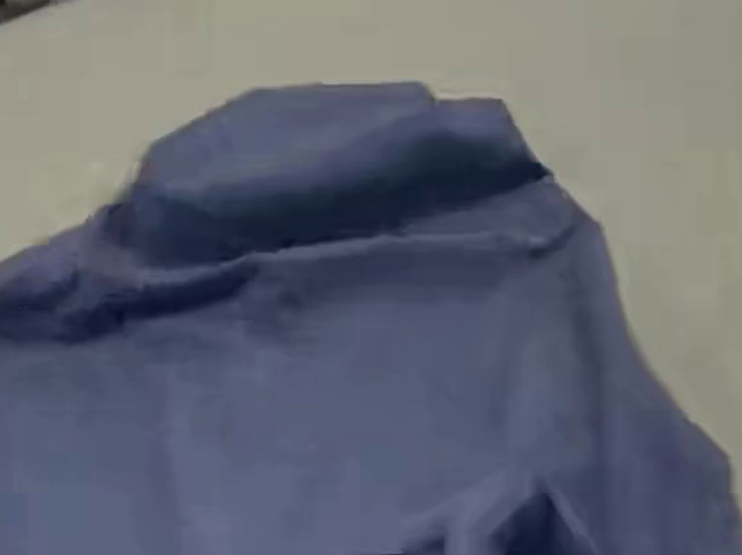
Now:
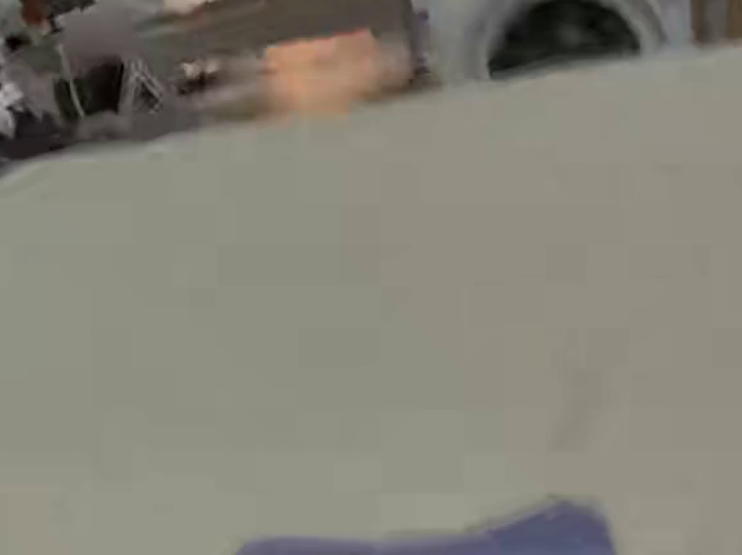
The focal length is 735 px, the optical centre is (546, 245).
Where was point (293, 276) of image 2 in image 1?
hidden
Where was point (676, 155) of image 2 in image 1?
out of view
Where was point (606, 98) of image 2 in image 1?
out of view
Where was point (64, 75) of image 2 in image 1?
out of view
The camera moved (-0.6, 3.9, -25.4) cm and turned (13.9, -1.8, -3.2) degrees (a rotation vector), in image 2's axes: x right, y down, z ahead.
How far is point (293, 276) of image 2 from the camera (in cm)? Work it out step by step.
Same point in image 1: hidden, so can't triangulate
Estimated depth ≈ 58.0 cm
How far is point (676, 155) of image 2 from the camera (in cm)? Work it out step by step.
Same point in image 1: out of view, so can't triangulate
Estimated depth ≈ 70.7 cm
